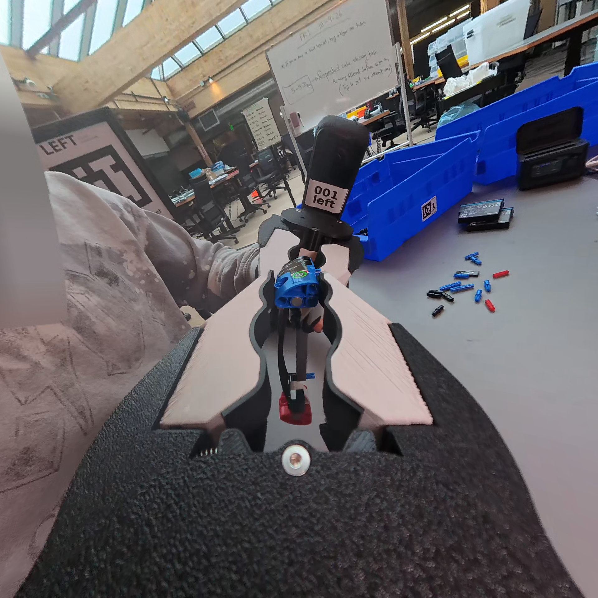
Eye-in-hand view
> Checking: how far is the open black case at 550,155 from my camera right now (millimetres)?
377
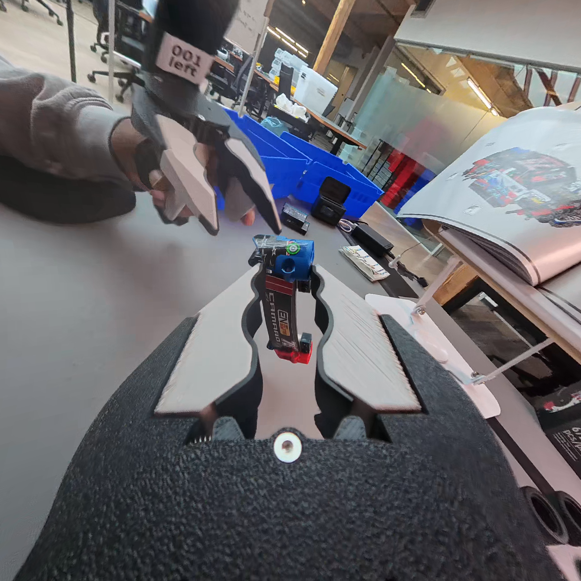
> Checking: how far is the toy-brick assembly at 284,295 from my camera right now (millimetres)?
154
